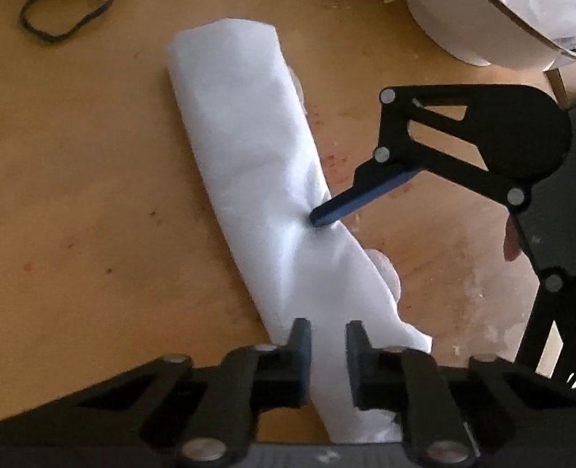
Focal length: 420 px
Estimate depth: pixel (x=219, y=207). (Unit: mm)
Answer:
~200 mm
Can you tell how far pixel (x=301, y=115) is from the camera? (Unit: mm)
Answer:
~216 mm
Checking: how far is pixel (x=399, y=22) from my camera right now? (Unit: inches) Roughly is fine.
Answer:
~12 in
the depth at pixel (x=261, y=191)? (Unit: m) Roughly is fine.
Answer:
~0.20 m
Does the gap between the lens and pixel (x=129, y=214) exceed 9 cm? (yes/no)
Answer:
yes
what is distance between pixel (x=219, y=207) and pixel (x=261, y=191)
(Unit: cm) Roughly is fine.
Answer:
~2 cm
